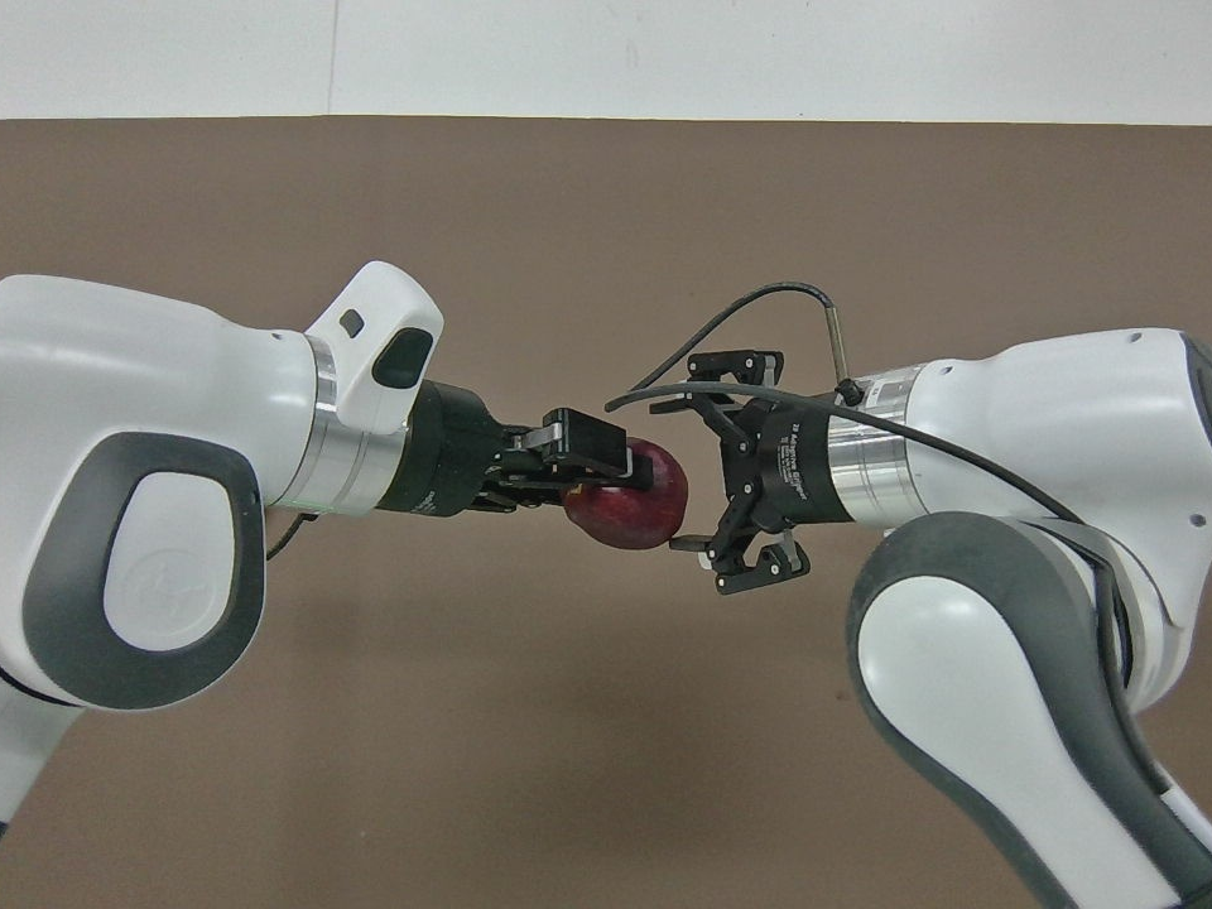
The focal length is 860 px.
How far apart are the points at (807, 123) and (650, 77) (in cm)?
17.7
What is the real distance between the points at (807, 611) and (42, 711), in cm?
61.7
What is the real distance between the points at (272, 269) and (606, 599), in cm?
48.7
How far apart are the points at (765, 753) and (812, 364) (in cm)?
39.2
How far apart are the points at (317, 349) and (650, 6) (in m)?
0.71
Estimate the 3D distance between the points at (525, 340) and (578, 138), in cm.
22.9
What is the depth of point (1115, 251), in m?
0.92
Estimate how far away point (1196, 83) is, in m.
0.94
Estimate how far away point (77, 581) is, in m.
0.33
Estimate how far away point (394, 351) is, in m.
0.42
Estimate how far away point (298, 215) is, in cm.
91.2
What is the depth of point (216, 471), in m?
0.36
